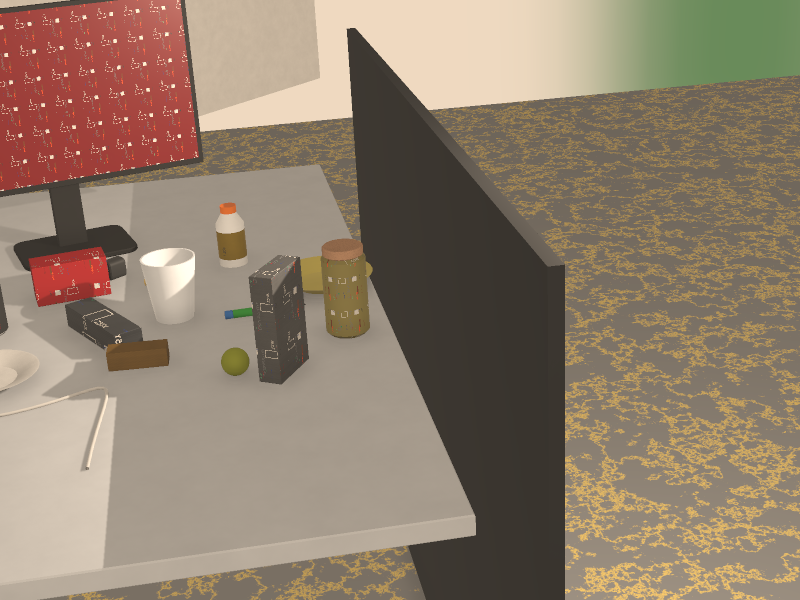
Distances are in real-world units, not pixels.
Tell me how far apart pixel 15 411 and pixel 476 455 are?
0.685m

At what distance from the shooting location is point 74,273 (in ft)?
7.010

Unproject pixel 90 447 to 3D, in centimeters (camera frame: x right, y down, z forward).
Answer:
(-41.9, 20.0, 164.2)

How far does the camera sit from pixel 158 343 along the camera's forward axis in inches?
74.32

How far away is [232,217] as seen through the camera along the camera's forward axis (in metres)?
2.241

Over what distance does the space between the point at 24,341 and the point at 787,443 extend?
1.986 metres

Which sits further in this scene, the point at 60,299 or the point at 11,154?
the point at 11,154

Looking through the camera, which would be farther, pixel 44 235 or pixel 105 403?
pixel 44 235

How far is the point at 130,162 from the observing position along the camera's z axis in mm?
2394

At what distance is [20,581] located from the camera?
1371mm

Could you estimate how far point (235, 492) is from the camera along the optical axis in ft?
4.998

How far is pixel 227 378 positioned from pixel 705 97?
524.4cm

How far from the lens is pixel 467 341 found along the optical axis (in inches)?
71.67

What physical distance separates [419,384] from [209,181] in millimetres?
798

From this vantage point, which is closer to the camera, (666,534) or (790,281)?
(666,534)

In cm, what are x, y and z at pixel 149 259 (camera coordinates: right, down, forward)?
(-42.3, -6.8, 204.5)

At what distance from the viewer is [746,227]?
15.177 ft
